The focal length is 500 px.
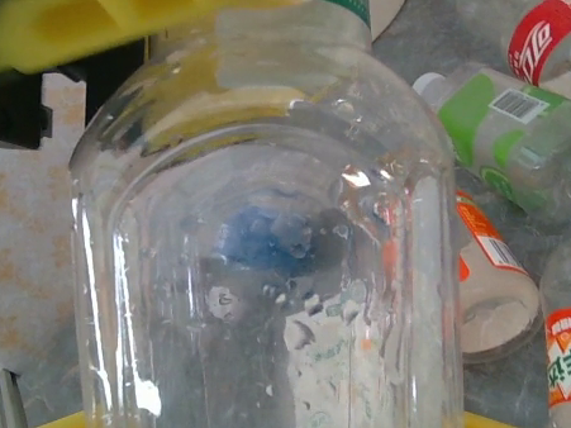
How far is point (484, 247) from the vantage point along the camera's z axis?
9.71 inches

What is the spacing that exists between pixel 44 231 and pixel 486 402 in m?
0.57

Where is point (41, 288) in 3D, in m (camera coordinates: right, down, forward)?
(-0.325, 0.099, 0.651)

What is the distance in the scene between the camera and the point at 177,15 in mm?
68

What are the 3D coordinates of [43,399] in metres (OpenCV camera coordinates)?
(-0.270, 0.207, 0.536)

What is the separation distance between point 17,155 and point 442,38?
50.1cm

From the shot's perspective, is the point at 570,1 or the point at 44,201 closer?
the point at 570,1

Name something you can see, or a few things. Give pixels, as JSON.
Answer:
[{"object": "clear bottle", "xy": [269, 274]}]

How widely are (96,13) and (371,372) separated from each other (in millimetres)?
63

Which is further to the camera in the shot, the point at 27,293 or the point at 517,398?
the point at 27,293

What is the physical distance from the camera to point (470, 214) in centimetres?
27.1

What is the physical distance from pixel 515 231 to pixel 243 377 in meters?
0.28

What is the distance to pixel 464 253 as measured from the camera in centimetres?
24.5

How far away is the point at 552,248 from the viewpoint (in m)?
0.29

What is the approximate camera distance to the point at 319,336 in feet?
0.25

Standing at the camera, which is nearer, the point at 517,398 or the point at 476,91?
the point at 517,398

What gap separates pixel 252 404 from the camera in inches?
2.95

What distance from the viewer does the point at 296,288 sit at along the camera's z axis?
79mm
